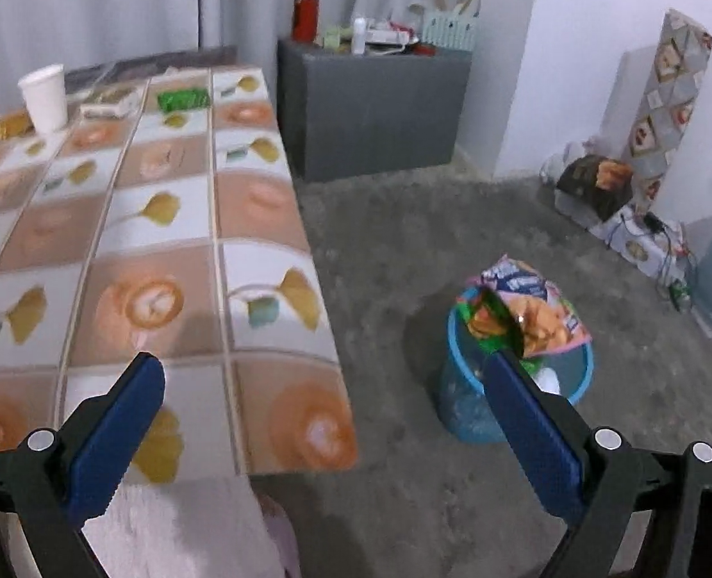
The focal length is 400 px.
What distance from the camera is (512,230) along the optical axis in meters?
1.135

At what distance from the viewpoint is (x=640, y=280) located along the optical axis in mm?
1041

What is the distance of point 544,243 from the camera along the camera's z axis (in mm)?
1111

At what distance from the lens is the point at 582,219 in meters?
1.178

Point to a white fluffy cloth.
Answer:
[186, 552]

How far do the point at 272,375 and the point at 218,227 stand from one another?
0.445 feet

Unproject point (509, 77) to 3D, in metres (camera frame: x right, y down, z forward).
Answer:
(0.522, -0.679, 1.101)

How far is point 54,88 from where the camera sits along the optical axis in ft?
1.171

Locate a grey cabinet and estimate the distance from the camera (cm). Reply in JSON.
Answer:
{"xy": [372, 109], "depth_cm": 108.4}

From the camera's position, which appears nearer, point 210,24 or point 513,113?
point 210,24

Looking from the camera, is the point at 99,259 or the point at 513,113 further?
the point at 513,113

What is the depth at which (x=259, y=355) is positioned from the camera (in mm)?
217

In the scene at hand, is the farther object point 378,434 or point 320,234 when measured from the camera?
point 320,234

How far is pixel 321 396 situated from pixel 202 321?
0.274 feet

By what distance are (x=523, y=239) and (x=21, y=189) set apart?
118.9 cm

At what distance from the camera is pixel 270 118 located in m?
0.447

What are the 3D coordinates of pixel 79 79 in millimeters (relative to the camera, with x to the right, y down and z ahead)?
(-709, -526, 725)

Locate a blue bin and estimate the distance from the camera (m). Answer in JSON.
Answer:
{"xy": [466, 398], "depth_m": 0.578}

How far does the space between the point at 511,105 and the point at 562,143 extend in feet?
1.167

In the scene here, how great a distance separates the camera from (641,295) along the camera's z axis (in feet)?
3.254
